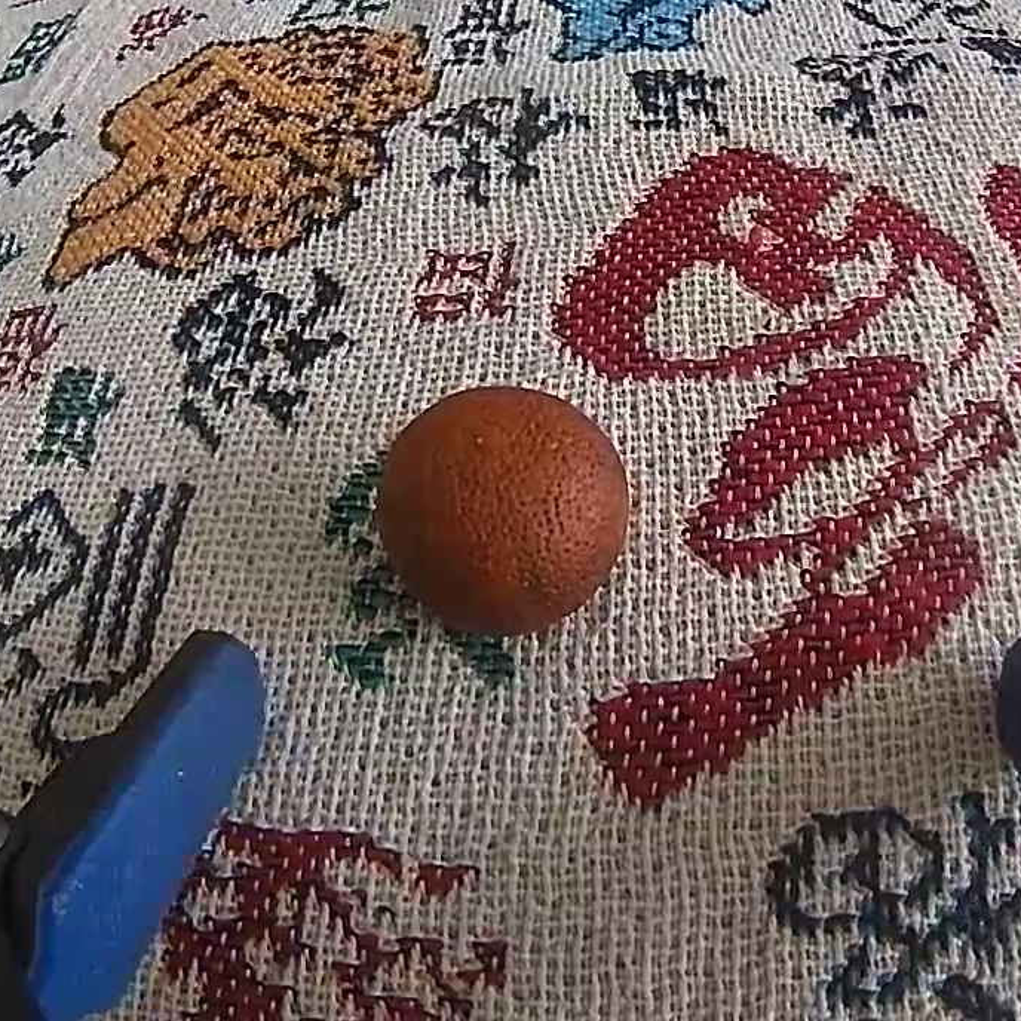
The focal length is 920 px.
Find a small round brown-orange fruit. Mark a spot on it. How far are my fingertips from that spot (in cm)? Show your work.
Where the fingertips would meet: pixel (631, 632), depth ≈ 12.9 cm
Small round brown-orange fruit: pixel (499, 487), depth ≈ 10.8 cm
Ahead = object depth - fingertip depth = 10.8 - 12.9 = -2.1 cm
Right of the fingertips ≈ -1.6 cm
Down from the fingertips ≈ -2.4 cm
Straight-line distance = sqrt(ahead^2 + right^2 + down^2) = sqrt((-2.1)^2 + (-1.6)^2 + (-2.4)^2) = 3.6 cm
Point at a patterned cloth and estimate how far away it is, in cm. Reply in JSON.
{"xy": [1000, 226], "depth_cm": 16.1}
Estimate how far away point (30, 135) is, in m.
0.205
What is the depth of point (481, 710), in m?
0.112
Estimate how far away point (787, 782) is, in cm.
10.4
